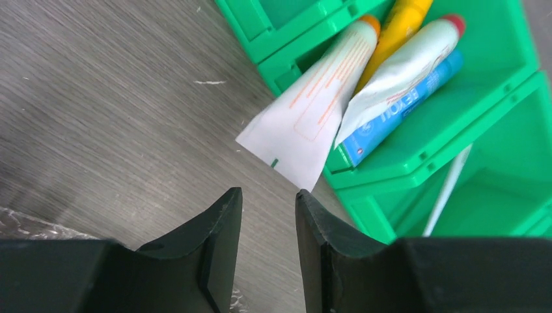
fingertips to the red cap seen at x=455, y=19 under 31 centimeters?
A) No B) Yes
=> B
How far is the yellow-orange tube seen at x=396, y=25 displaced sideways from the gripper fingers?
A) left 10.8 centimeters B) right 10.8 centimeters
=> B
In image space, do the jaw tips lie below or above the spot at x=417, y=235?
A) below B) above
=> B
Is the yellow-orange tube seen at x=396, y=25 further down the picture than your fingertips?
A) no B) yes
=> A
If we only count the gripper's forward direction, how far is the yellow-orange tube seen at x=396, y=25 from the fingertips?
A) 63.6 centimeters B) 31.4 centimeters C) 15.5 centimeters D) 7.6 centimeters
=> C
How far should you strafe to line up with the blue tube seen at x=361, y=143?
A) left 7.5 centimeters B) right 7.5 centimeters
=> B
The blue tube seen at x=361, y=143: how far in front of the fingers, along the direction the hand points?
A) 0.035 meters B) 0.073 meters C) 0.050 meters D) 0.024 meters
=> B
